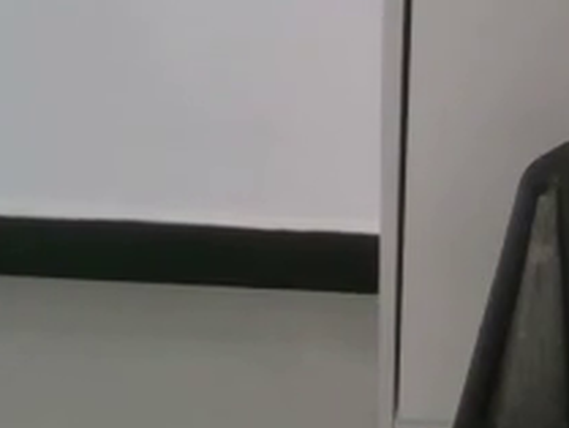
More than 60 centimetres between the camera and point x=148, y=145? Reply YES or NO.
YES

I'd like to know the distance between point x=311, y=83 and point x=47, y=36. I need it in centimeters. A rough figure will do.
19 centimetres

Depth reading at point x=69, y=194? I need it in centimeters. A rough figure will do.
80 centimetres

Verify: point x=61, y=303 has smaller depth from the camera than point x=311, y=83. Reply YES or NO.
NO

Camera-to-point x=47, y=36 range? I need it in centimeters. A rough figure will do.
71 centimetres

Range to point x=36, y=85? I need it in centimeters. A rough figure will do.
74 centimetres

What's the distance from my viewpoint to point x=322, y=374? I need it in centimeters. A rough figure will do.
74 centimetres

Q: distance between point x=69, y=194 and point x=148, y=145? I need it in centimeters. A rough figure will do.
9 centimetres

